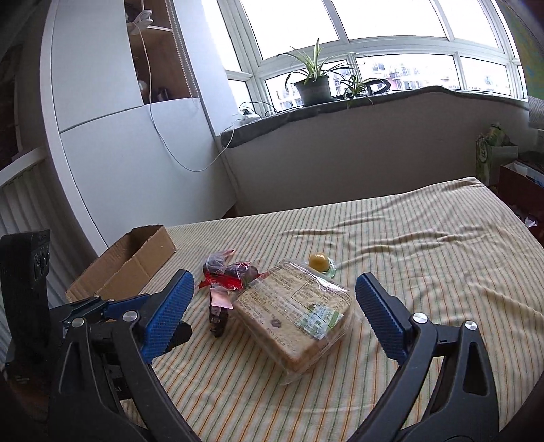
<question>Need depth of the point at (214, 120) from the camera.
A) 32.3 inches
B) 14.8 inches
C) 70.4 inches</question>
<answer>A</answer>
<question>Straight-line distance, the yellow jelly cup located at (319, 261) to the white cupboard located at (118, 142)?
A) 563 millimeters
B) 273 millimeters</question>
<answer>A</answer>
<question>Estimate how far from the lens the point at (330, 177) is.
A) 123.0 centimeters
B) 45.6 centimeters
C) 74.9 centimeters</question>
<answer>C</answer>
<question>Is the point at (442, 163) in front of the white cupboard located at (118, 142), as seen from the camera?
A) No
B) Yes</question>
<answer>A</answer>
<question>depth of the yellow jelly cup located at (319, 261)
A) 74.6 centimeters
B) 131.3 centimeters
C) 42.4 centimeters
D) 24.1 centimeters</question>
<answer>D</answer>
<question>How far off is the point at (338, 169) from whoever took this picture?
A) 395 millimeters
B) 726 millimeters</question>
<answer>B</answer>
